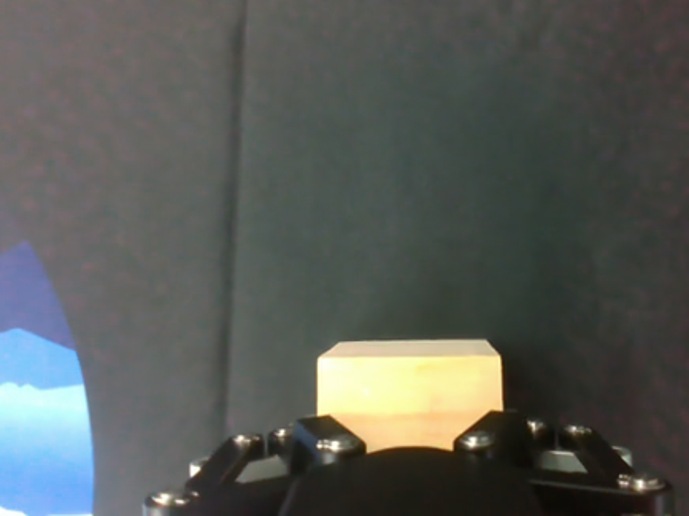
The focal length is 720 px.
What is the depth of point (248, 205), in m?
0.299
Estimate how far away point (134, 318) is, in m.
0.295
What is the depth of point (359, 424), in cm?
19.5
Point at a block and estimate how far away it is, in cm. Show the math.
Pixel: (408, 389)
Opposite edges: (317, 397), (502, 393)
Size in pixels = sqrt((502 - 317)^2 + (397 - 393)^2) = 185 px
Real size: about 5.3 cm
Depth = focal length * real size / size in pixels = 720 * 5.3 / 185 = 20.6 cm
